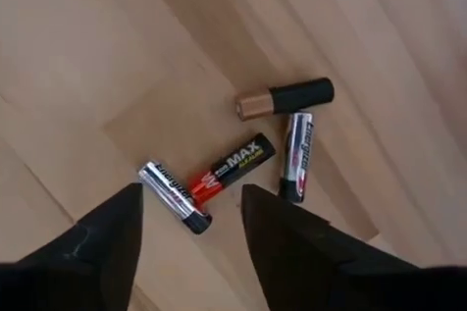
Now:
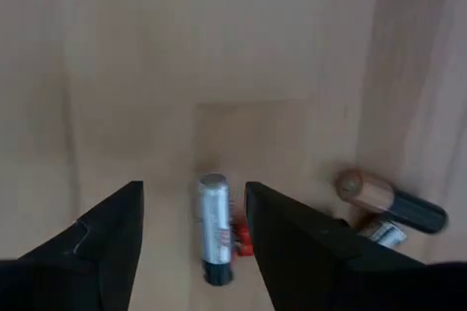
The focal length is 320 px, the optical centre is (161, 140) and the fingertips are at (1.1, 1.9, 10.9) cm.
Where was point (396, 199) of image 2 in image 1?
[275, 97]
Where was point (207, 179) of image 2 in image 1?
[143, 166]
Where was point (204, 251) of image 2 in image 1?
[177, 214]
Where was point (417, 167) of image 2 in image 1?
[287, 58]
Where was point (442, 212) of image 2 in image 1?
[324, 79]
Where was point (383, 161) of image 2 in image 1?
[256, 73]
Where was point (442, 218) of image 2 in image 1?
[329, 83]
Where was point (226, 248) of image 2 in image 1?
[183, 203]
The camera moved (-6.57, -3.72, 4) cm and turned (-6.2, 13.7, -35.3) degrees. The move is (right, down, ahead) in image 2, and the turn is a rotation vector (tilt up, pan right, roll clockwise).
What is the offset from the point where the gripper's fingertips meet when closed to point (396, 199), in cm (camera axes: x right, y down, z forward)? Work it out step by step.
Same point in image 1: (275, 97)
Lens distortion: small
Corrected for the turn = (275, 97) rotated by (6.2, -13.7, 35.3) degrees = (213, 115)
Parallax in x = 213 - 396 = -183 px
Pixels from centre = 213 - 161 = 52 px
Depth = (focal length · move right - pixels from centre · move ahead) / parallax = (320 · (-6.57) - 52 · 4) / (-183) = (-2102.4 - 208) / (-183) = -2310.4 / (-183) = 12.6 cm
Right of the camera ≈ 9.4 cm
Down from the camera ≈ 2.4 cm
Offset = (right, down, depth) - fingertips = (9.4, 2.4, 12.6) - (1.1, 1.9, 10.9) = (8.3, 0.5, 1.7) cm
Would the fingertips close on that exact spot? no
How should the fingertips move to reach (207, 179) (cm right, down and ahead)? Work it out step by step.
Same point in image 1: (143, 166)
Lens distortion: small
Corrected for the turn = (143, 166) rotated by (6.2, -13.7, 35.3) degrees = (67, 94)
Parallax in x = 67 - 207 = -140 px
Pixels from centre = 67 - 161 = -94 px
Depth = (focal length · move right - pixels from centre · move ahead) / parallax = (320 · (-6.57) - (-94) · 4) / (-140) = (-2102.4 - (-376)) / (-140) = -1726.4 / (-140) = 12.3 cm
Right of the camera = (x - centre x) · depth / focal length = (207 - 161) · 12.3 / 320 = 1.8 cm
Down from the camera = (y - centre y) · depth / focal length = (179 - 140) · 12.3 / 320 = 1.5 cm
Offset = (right, down, depth) - fingertips = (1.8, 1.5, 12.3) - (1.1, 1.9, 10.9) = (0.7, -0.4, 1.4) cm
Would the fingertips close on that exact spot? maybe
